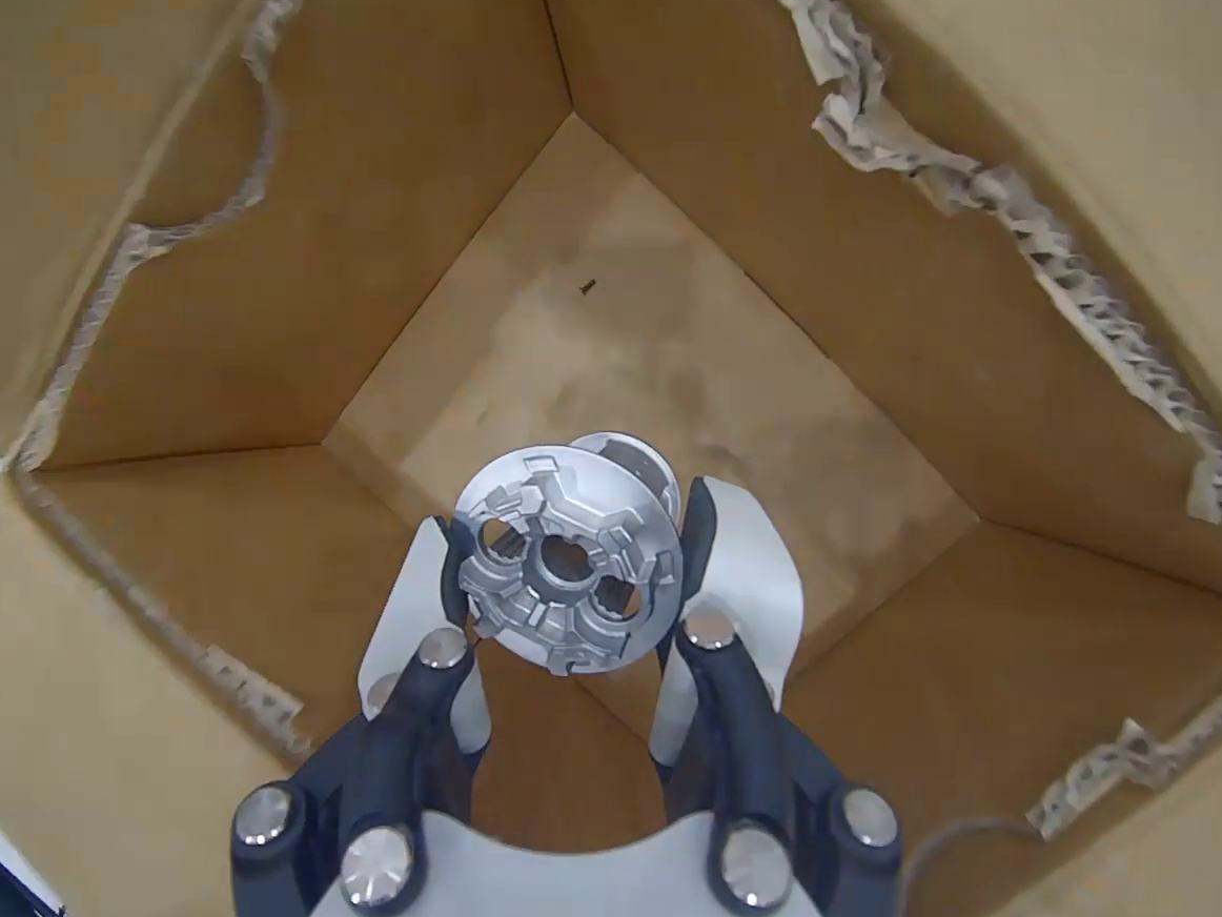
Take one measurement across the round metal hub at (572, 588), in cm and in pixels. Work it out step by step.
Physical size ≈ 5.3 cm
Edges: (563, 446), (578, 672)
Size in pixels = √((578 - 563)² + (672 - 446)²) = 226 px
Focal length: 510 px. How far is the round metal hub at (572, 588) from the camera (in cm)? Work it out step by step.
Depth = focal length × physical size / size in pixels = 510 × 5.3 / 226 = 12.0 cm
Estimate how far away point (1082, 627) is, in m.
0.169
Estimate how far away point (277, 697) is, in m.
0.158
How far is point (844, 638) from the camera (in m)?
0.274
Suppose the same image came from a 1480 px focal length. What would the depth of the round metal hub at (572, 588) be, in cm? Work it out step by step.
Depth = focal length × physical size / size in pixels = 1480 × 5.3 / 226 = 34.7 cm
